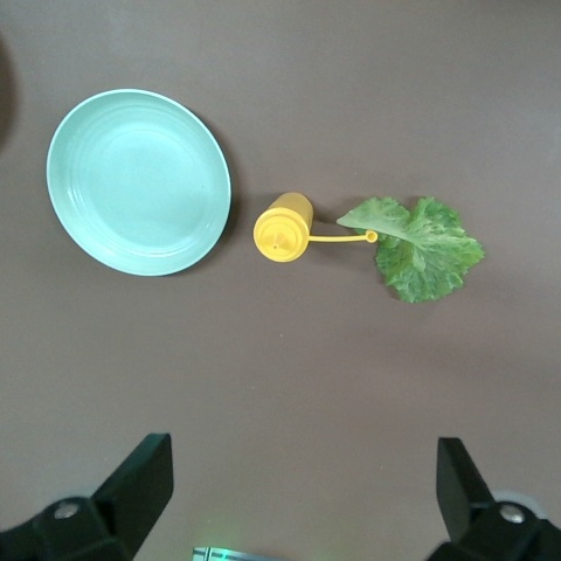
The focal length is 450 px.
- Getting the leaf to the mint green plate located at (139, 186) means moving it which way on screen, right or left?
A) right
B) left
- B
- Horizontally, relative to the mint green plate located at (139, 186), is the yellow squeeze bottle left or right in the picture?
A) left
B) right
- B
